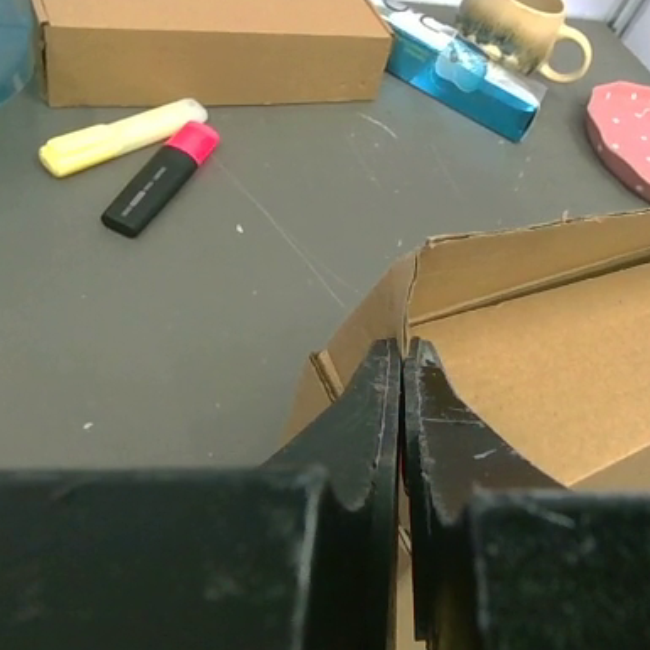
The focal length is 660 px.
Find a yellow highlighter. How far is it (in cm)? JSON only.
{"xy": [66, 154], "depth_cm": 40.3}
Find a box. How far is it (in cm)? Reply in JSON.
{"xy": [164, 2], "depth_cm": 45.8}
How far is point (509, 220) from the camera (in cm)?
53.5
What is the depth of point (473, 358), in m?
0.190
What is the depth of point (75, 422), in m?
0.318
